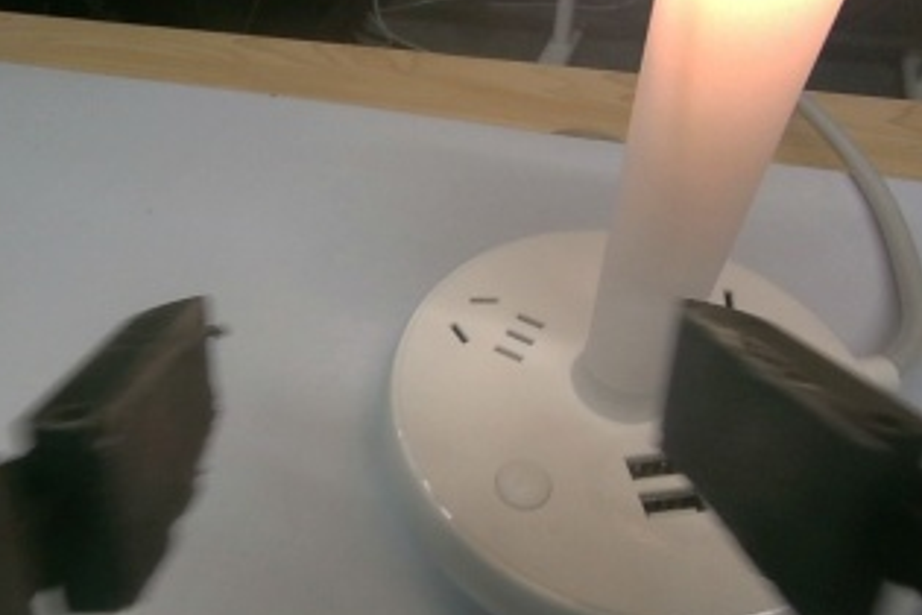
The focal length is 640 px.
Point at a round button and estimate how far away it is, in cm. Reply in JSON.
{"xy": [522, 484], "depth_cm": 14.2}
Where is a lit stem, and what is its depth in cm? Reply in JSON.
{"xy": [706, 144], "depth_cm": 9.7}
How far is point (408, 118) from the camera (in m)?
0.30
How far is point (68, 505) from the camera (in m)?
0.07
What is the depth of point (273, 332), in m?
0.22
